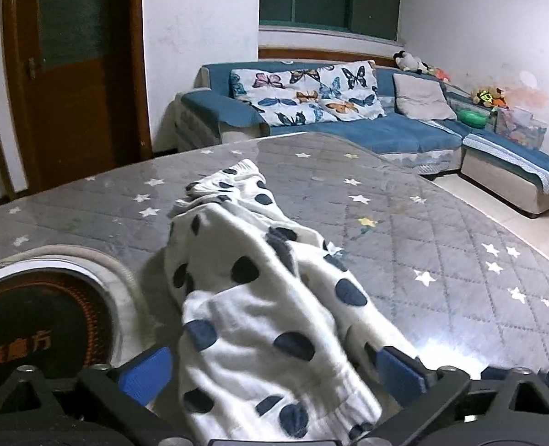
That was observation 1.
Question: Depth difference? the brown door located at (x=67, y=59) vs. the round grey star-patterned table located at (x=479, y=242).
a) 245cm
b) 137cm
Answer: b

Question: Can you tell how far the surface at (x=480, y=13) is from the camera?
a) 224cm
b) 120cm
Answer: a

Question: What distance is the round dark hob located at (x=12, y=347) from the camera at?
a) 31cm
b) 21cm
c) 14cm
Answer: b

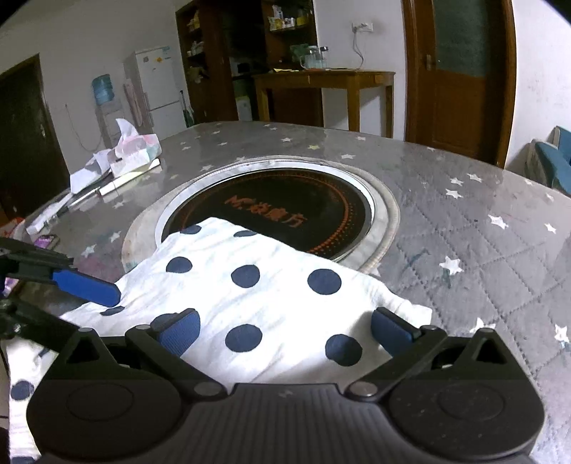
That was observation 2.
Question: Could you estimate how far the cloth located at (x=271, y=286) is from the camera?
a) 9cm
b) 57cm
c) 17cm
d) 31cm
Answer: c

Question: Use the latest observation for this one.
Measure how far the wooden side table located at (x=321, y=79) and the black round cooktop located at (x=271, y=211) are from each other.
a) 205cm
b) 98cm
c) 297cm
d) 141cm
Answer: d

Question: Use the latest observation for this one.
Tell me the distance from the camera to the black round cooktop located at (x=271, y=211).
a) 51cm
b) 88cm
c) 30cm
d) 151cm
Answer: c

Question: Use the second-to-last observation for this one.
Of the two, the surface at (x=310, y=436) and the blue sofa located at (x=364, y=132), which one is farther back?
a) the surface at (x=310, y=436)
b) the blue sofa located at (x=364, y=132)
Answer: b

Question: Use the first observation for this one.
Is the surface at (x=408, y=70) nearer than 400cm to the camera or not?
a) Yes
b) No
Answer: a

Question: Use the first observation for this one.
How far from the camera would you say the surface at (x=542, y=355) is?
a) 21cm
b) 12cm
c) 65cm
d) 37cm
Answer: a

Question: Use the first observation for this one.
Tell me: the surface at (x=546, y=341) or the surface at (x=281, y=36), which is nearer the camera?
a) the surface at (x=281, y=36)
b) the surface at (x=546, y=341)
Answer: b

